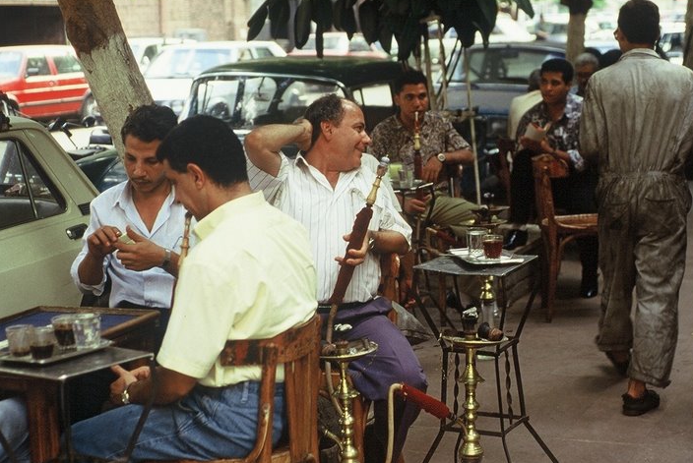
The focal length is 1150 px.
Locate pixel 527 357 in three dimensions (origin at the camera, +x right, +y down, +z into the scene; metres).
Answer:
(1.06, 0.74, 6.76)

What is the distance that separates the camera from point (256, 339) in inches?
136

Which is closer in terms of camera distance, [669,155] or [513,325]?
[669,155]

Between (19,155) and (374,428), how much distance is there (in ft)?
7.51

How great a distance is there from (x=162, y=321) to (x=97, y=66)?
2.09 metres

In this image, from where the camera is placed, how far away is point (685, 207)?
18.2ft

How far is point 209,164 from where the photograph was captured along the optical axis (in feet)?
11.6

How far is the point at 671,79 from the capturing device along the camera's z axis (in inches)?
215

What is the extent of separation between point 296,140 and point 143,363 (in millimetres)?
1229

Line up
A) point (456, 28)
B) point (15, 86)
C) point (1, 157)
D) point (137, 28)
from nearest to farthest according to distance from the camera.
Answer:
1. point (1, 157)
2. point (456, 28)
3. point (15, 86)
4. point (137, 28)

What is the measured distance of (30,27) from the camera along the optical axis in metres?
30.0

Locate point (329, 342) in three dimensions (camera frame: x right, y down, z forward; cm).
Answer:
(-7, 43, 440)

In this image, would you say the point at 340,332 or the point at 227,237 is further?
the point at 340,332

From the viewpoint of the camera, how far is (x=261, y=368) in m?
3.47

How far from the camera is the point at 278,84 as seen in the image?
9.08m

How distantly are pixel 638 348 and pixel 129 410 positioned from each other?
284cm

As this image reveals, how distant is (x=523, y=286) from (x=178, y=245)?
14.5ft

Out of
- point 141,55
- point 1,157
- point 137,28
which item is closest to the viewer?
point 1,157

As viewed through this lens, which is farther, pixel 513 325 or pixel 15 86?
pixel 15 86

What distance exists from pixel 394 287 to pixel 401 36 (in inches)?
80.4

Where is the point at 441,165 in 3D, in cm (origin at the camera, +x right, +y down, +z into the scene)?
(62, -43, 757)

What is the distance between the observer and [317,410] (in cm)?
391

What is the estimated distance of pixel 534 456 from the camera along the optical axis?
5.10 m
